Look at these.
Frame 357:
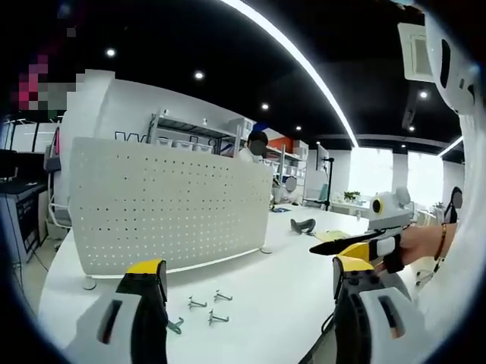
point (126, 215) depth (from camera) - 0.3m.
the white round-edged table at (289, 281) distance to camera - 0.4m.
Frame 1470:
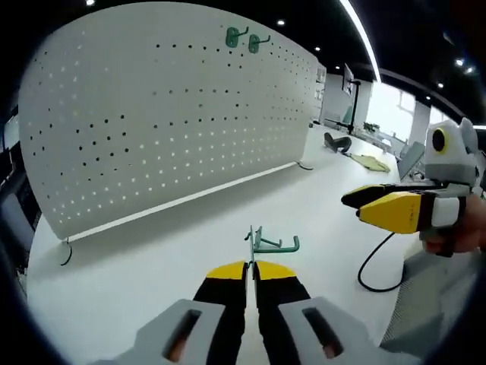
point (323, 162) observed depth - 0.6m.
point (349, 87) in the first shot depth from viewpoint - 2.2m.
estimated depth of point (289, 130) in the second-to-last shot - 5.1m.
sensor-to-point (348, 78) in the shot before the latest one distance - 2.0m.
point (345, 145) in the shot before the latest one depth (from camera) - 5.2m.
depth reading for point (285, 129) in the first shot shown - 5.1m.
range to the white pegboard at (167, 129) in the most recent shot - 0.2m.
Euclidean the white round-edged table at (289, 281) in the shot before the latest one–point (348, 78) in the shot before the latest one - 3.2m.
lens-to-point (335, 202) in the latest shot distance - 0.4m.
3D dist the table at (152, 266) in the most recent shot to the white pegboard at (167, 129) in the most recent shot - 0.2m.
